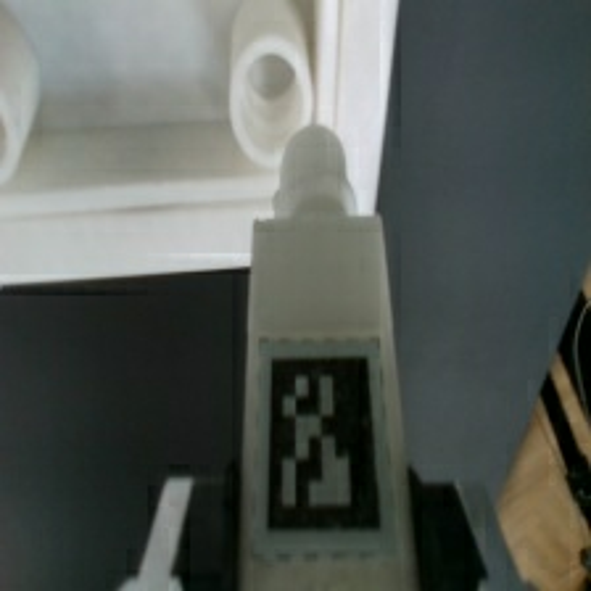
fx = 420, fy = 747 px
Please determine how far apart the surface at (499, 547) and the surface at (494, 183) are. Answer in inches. about 7.2 inches
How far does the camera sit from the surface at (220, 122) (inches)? about 7.8 inches
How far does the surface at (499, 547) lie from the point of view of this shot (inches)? about 2.8 inches
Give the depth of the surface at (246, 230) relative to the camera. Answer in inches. about 7.6 inches
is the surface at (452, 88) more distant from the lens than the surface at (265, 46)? yes
